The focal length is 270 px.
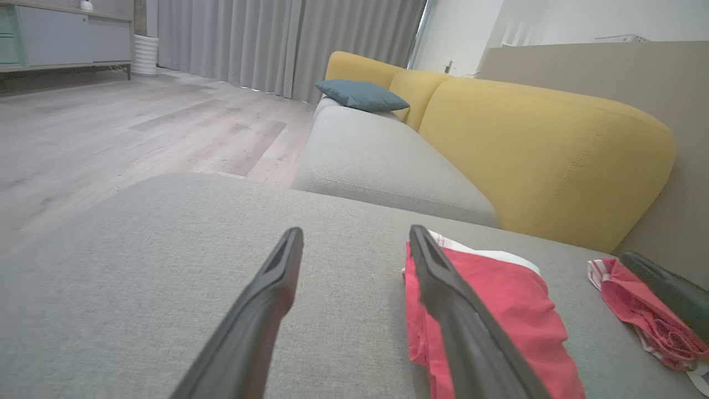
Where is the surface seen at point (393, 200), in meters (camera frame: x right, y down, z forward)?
(0.095, -0.026, 0.663)

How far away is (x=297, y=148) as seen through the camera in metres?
1.792

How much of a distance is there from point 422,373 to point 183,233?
11.07 inches

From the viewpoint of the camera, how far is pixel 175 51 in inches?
125.07

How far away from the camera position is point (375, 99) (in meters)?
1.655

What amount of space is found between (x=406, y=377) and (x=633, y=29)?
1.668 meters

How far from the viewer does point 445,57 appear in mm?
2260

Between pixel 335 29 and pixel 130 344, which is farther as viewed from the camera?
pixel 335 29

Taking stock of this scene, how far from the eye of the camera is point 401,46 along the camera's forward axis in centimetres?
332.1

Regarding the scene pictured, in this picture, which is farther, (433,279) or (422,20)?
(422,20)

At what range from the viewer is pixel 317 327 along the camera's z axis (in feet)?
0.763

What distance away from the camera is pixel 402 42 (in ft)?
10.822

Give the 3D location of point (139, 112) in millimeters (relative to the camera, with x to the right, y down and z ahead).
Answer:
(-1360, -627, 1663)

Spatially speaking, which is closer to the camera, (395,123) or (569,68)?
(569,68)

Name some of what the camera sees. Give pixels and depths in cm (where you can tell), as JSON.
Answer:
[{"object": "crumpled red cloth", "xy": [637, 310], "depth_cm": 32.8}, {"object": "garment", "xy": [498, 310]}]

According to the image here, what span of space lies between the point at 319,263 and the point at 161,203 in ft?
0.751

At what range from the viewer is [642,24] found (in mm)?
1014

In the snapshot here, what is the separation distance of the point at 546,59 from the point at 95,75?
3.299 metres
